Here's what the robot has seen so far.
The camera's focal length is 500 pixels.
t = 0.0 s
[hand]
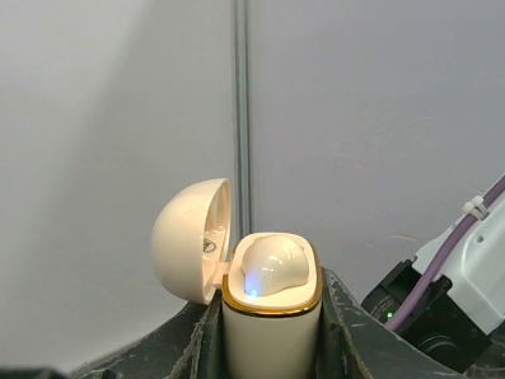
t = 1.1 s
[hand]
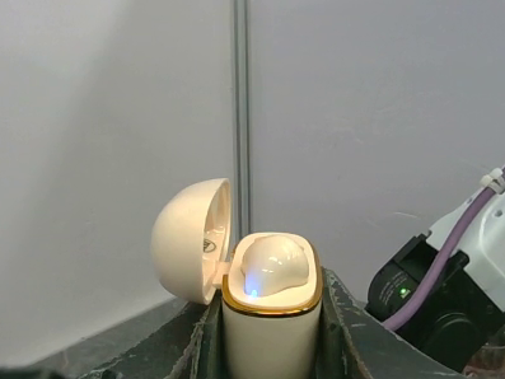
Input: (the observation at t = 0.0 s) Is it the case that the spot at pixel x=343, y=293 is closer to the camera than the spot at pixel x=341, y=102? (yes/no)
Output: yes
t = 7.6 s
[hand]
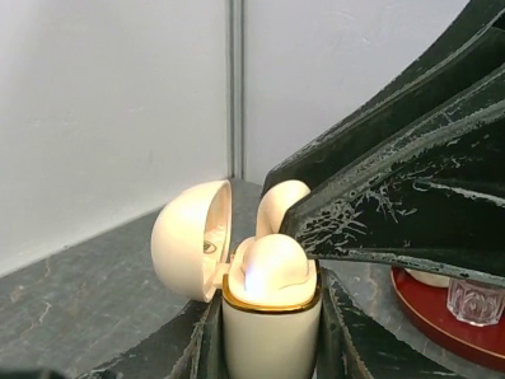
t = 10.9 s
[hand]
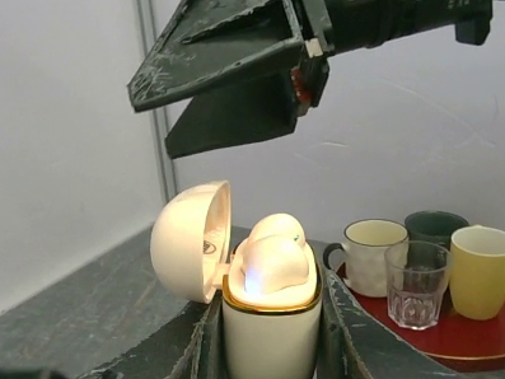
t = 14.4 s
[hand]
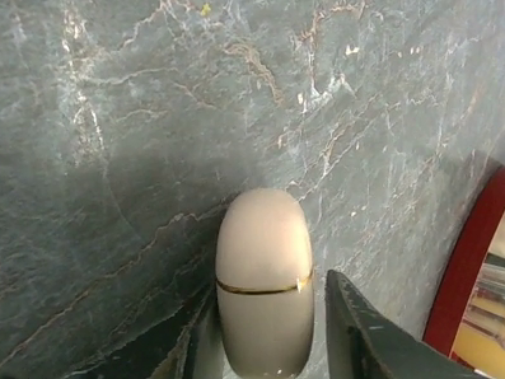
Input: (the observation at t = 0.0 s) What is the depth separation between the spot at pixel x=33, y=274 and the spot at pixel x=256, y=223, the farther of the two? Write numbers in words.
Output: thirteen inches
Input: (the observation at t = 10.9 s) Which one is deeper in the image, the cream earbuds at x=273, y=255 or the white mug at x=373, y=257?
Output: the white mug
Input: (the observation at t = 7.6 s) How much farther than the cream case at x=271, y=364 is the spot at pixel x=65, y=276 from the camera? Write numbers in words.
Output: twenty-three inches
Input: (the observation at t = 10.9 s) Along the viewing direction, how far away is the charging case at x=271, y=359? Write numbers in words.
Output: four inches
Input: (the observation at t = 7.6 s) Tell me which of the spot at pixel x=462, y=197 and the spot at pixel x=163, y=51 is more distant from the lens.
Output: the spot at pixel x=163, y=51
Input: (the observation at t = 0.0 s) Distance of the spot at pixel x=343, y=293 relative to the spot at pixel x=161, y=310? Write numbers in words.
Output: thirty-four inches
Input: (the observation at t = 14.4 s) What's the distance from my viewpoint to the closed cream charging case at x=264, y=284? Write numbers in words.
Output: four inches
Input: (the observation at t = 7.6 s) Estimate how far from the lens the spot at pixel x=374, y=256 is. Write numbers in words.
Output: five inches
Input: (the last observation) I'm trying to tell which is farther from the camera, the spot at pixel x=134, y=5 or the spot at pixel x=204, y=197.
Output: the spot at pixel x=204, y=197
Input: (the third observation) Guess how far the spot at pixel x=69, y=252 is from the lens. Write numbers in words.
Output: twenty-nine inches
